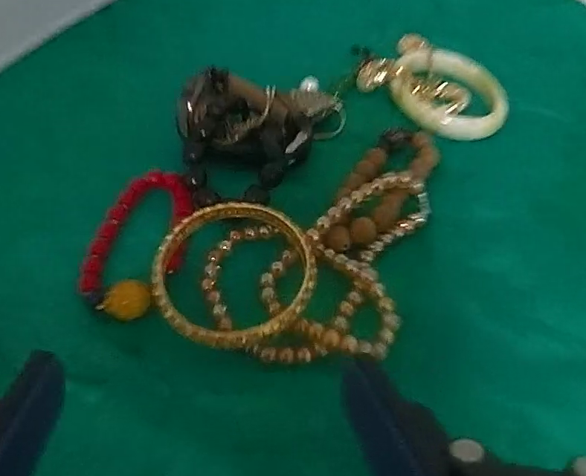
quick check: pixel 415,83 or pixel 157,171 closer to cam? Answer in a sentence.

That's pixel 157,171.

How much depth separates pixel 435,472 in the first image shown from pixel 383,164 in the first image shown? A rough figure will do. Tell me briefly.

Around 158 millimeters deeper.

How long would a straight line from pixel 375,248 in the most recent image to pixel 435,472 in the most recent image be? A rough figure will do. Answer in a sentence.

I get 131 millimeters.

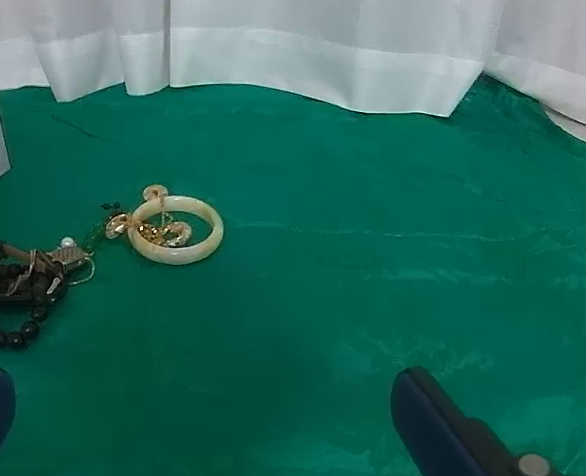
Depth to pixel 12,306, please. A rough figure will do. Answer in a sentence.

Pixel 12,306 sits about 273 millimeters away.

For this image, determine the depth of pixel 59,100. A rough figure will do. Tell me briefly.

Roughly 564 millimeters.

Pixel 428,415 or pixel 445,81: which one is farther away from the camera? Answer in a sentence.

It would be pixel 445,81.

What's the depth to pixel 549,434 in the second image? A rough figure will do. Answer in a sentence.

It's roughly 244 millimeters from the lens.

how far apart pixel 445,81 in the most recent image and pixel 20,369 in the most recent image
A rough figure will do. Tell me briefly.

Around 608 millimeters.

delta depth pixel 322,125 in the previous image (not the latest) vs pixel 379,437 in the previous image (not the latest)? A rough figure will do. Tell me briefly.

Roughly 165 millimeters.

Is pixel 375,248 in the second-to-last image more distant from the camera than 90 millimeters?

Yep

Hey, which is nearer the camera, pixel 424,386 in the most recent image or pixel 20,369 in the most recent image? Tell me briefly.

Going with pixel 424,386 in the most recent image.

